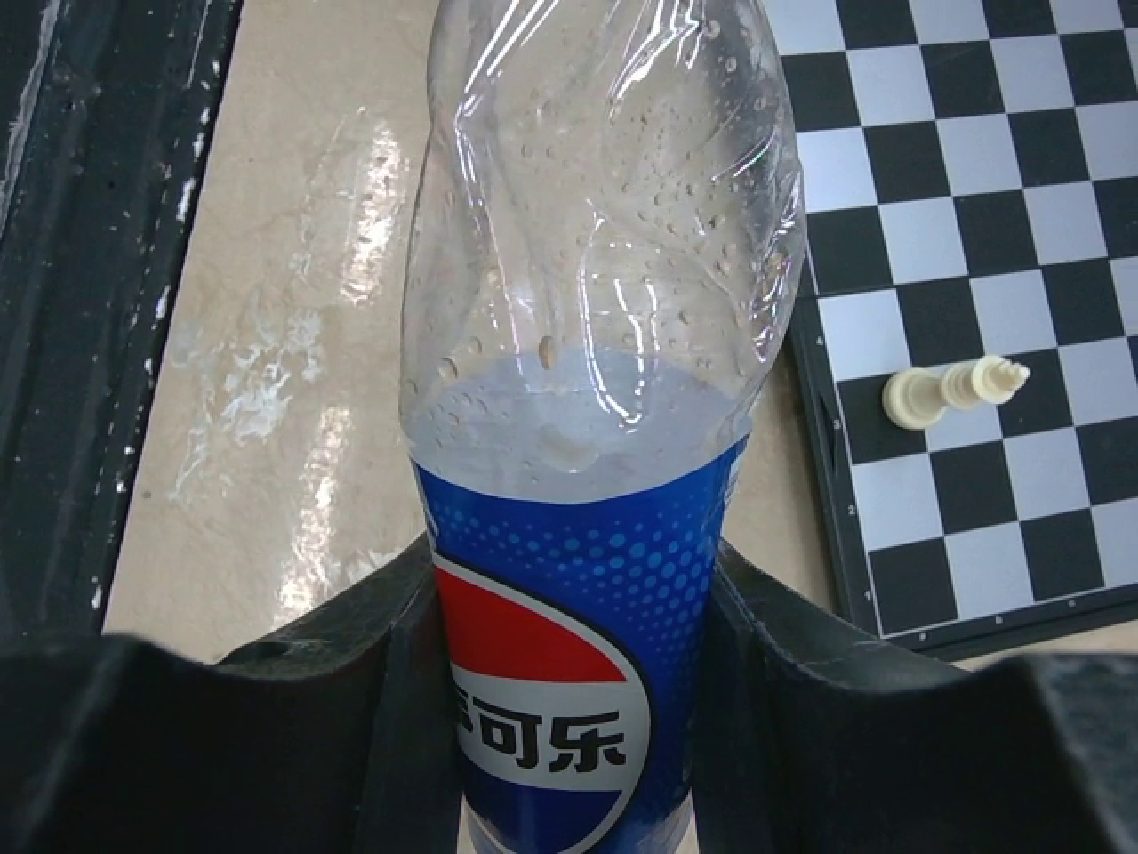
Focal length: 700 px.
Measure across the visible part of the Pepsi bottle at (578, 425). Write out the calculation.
True size ≈ 4.7 cm
Edge pixels: (403, 421), (750, 430)
Size in the image = √((750 - 403)² + (430 - 421)²) = 347 px
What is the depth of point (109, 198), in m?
0.272
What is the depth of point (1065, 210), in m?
0.310
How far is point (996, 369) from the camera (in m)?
0.237
